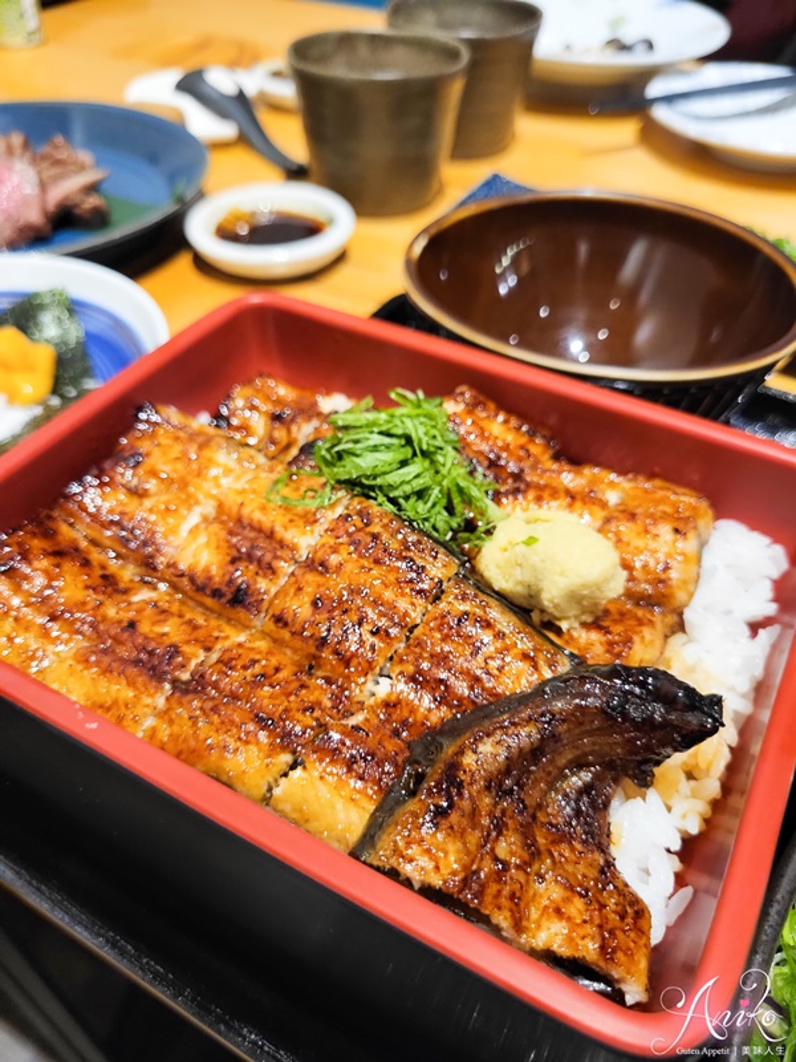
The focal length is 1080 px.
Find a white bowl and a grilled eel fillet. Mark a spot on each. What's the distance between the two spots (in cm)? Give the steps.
White bowl: at (273, 251), depth ≈ 40.6 cm
Grilled eel fillet: at (541, 481), depth ≈ 30.8 cm
Difference across the image ≈ 12.6 cm
Depth difference = 40.6 − 30.8 = 9.8 cm
Straight-line distance = √(difference across the image² + depth difference²) = √(12.6² + 9.8²) = 16.0 cm
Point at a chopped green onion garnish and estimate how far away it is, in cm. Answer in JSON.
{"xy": [402, 469], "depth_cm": 30.4}
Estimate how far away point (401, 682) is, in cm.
26.2
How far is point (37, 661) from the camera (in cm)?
26.6
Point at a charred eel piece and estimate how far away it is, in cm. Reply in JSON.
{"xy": [541, 811], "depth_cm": 24.8}
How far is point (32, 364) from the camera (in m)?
0.358
